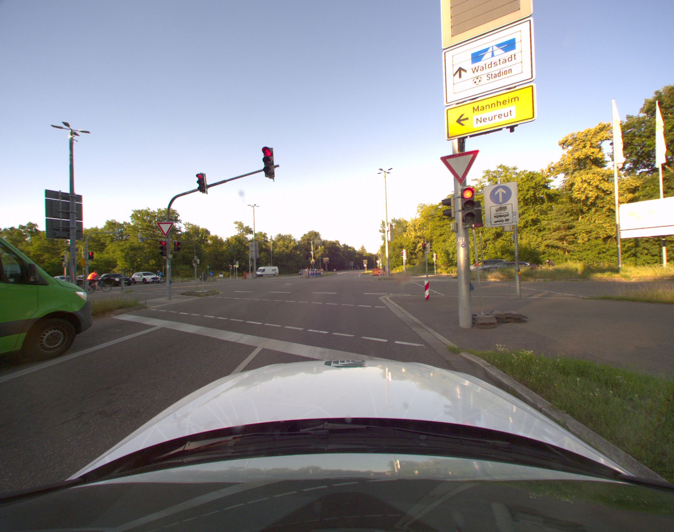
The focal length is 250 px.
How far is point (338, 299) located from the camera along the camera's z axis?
1110 cm

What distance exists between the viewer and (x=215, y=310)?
9187 mm

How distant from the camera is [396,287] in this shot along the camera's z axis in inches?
617

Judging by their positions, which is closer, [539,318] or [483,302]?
[539,318]

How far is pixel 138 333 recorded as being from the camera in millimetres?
6052

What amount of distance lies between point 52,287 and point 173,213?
80373mm

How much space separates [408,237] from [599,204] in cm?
3675

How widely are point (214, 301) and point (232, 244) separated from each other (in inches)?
2735

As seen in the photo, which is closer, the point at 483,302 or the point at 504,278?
the point at 483,302

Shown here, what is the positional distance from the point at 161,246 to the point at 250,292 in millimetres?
63093

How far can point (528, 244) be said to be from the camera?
3515 cm

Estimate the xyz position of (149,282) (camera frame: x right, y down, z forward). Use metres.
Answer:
(-26.20, 2.39, 34.29)

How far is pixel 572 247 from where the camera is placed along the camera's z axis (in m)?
33.8

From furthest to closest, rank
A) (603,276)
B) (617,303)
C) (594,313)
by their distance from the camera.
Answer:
(603,276), (617,303), (594,313)

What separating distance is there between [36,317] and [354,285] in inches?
585

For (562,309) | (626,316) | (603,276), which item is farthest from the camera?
(603,276)

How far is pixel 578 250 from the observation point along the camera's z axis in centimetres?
3341

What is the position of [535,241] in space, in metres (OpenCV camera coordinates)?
(27.28, -3.18, 35.52)

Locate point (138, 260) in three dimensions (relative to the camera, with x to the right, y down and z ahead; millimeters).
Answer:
(-58409, -1206, 72514)

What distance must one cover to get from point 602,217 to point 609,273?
25.8m

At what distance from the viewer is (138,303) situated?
34.3ft

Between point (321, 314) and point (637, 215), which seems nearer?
point (321, 314)

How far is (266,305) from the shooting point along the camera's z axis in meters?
9.93
